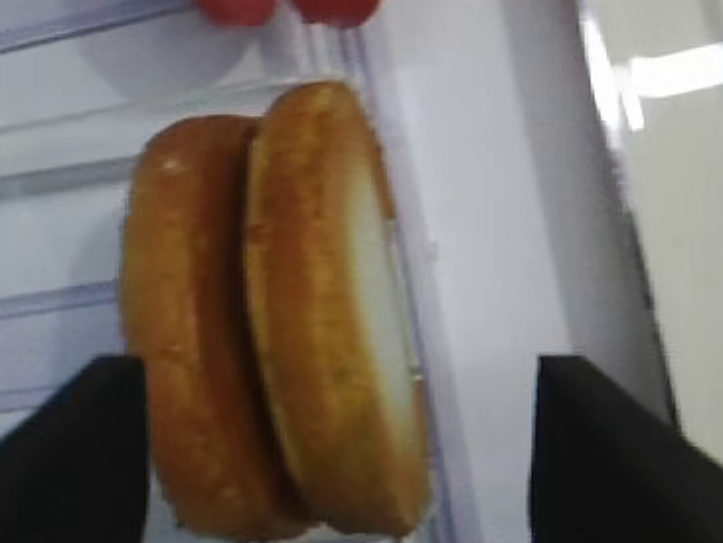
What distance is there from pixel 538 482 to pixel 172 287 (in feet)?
0.270

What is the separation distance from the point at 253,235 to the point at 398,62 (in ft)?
0.355

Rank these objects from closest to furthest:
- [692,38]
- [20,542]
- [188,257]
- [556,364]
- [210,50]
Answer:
1. [20,542]
2. [556,364]
3. [188,257]
4. [692,38]
5. [210,50]

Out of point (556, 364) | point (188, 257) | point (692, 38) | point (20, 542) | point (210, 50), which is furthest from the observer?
point (210, 50)

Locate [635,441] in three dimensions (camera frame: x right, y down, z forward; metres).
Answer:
(0.026, 0.016, 0.095)

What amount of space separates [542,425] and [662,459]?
0.024 meters

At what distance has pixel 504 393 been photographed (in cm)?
26.2

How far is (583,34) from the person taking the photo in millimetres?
252

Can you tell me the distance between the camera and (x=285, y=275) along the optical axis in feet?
0.553

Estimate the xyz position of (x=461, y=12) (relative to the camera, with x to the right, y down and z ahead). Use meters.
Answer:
(0.027, -0.070, 0.260)

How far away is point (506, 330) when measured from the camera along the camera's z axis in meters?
0.261

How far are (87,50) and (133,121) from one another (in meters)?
0.026

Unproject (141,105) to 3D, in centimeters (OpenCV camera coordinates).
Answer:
(-6.5, -4.9, 28.3)

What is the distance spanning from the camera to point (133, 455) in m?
0.114

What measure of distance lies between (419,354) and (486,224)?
1.57 inches

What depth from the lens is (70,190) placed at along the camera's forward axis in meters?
0.289

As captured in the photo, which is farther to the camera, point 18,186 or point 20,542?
point 18,186

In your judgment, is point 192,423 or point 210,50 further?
point 210,50

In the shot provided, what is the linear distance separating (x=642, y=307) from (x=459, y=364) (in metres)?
0.050

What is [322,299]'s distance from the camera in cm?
16.8

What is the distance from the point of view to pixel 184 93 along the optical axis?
280 mm

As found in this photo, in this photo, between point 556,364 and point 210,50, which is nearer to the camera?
point 556,364

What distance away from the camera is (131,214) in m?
0.183
